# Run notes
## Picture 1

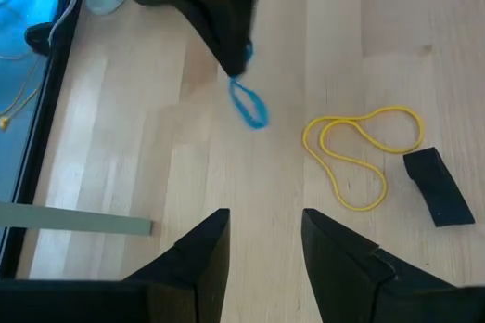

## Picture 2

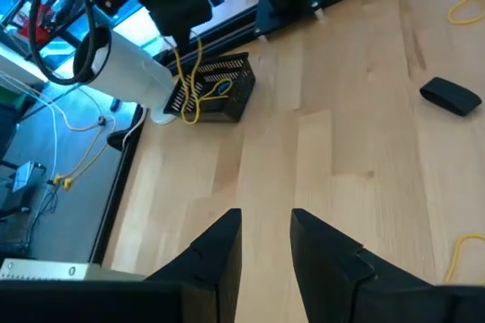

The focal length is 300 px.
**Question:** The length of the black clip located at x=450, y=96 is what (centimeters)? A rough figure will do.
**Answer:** It's 5 cm long.

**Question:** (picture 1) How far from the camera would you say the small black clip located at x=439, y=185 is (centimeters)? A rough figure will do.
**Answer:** The camera is 18 cm from the small black clip located at x=439, y=185.

